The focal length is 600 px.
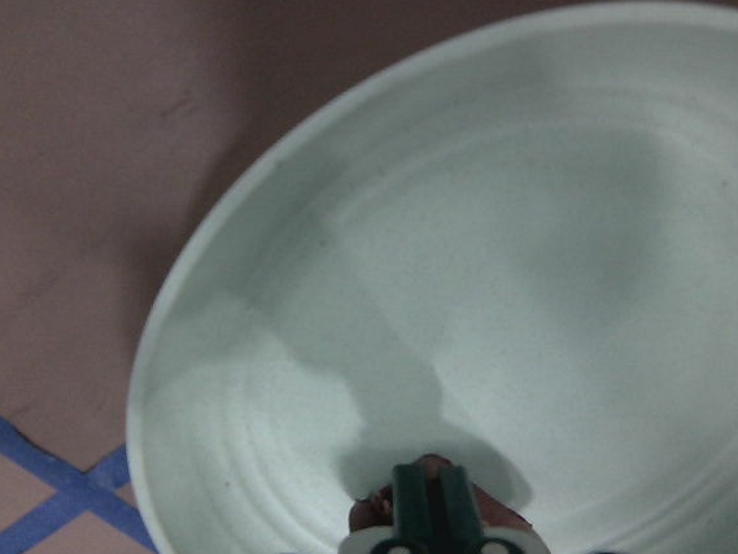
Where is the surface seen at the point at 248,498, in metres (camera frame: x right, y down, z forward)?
(-0.033, 0.061, 0.164)

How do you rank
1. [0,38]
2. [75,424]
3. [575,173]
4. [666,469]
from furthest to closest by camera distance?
[666,469], [75,424], [575,173], [0,38]

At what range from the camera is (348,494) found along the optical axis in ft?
0.57

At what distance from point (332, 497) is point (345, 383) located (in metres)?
0.04

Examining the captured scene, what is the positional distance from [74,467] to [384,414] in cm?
8.5

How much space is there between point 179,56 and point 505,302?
0.09 meters

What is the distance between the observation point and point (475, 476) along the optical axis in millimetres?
177

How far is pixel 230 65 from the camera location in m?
0.12

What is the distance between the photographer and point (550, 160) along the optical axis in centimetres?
13.2

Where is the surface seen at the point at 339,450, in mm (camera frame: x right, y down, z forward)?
(-8, 48, 166)

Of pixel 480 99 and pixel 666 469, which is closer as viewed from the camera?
pixel 480 99

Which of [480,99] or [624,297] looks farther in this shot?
[624,297]

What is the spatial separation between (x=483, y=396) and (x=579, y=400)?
1.13 inches

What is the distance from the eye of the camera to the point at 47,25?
0.11 metres

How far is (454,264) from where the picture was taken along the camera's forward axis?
143 mm

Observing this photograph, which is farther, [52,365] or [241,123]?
[52,365]

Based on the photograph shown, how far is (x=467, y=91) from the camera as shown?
0.11 metres

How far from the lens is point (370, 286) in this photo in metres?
0.14

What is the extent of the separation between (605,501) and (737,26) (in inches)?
5.72

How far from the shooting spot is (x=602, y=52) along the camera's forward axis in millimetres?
108

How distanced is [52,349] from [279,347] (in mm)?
54

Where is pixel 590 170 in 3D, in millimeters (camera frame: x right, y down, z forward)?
(50, -24, 134)

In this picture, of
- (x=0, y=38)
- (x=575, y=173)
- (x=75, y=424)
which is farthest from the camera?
(x=75, y=424)
